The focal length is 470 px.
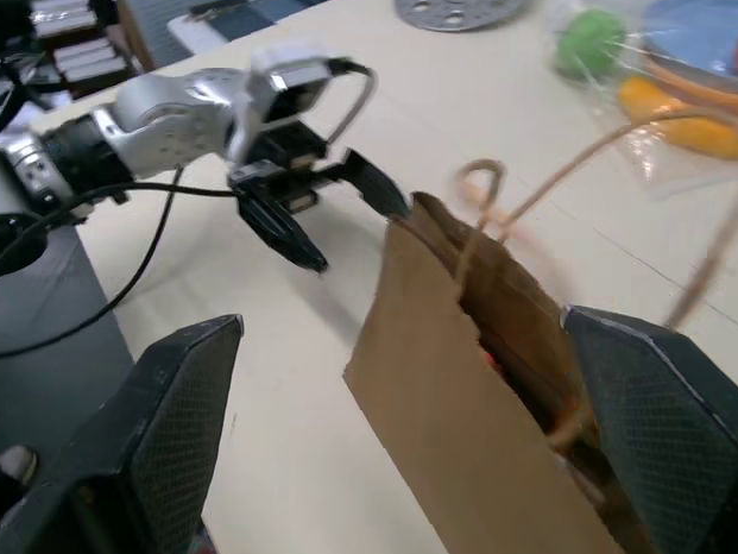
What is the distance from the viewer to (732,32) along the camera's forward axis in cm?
48.3

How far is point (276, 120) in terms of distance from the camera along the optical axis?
30.0 cm

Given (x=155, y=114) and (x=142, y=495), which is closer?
(x=142, y=495)

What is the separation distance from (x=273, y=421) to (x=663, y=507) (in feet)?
0.929

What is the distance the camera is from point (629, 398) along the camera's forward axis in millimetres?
79

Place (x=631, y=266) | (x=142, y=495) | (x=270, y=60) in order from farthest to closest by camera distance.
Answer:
(x=631, y=266) → (x=270, y=60) → (x=142, y=495)

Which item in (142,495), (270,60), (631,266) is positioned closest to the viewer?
(142,495)

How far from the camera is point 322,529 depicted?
278 millimetres

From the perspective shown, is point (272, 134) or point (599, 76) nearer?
point (272, 134)

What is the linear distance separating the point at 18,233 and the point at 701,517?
34.6 cm

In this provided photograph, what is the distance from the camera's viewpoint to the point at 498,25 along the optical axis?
0.654m

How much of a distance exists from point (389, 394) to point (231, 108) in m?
0.211

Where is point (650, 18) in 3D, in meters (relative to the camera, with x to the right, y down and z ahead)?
(0.308, -0.283, 0.511)

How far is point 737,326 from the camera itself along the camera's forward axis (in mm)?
355

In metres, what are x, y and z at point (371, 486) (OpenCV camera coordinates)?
(0.001, 0.132, 0.293)

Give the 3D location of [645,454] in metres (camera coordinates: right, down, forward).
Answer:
(0.044, 0.028, 0.074)

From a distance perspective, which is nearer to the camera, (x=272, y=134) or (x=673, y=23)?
(x=272, y=134)

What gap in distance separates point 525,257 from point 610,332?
0.330 metres

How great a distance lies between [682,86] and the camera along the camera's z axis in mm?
469

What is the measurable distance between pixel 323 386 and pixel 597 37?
1.567 ft

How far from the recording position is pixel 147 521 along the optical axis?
0.060 meters

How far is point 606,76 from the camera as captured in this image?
525mm
